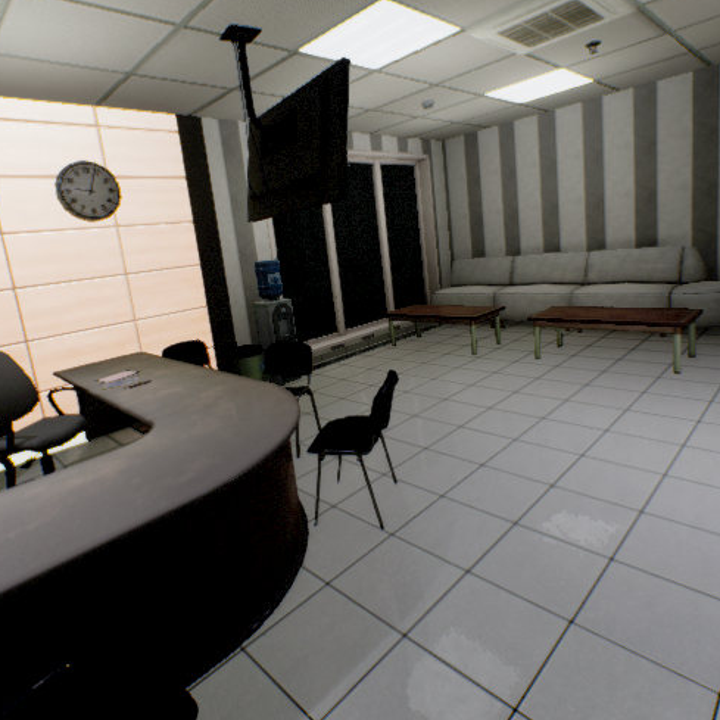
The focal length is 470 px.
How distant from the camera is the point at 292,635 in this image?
221 centimetres

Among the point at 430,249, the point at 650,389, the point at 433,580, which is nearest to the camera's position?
the point at 433,580

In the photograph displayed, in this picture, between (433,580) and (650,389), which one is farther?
(650,389)

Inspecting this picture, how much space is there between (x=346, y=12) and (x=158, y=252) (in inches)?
124

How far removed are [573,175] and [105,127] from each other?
6430 millimetres

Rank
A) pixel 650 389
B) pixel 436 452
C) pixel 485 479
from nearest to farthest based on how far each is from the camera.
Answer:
pixel 485 479
pixel 436 452
pixel 650 389

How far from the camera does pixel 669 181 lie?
6331 mm

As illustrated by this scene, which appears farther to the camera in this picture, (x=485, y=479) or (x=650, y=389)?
(x=650, y=389)

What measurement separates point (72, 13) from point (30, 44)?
59 centimetres

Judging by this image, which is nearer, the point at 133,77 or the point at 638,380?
the point at 133,77

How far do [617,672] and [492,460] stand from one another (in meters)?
1.71

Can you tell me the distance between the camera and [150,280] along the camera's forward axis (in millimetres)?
5049

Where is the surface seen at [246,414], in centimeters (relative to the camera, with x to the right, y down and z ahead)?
(-66, 30, 274)

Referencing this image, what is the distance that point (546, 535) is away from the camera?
270 centimetres

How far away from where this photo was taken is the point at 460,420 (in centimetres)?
432

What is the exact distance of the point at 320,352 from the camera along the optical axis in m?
6.91

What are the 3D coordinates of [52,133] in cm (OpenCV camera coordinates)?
(-293, -217, 421)

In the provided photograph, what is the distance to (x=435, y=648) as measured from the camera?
81.7 inches

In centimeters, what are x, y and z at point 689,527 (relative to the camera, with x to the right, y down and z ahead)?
(174, 87, 264)

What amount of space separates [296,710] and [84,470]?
53.7 inches

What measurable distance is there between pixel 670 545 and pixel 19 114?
584 cm

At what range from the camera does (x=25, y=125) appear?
4.06m

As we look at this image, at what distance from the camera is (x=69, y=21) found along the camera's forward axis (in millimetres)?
2799
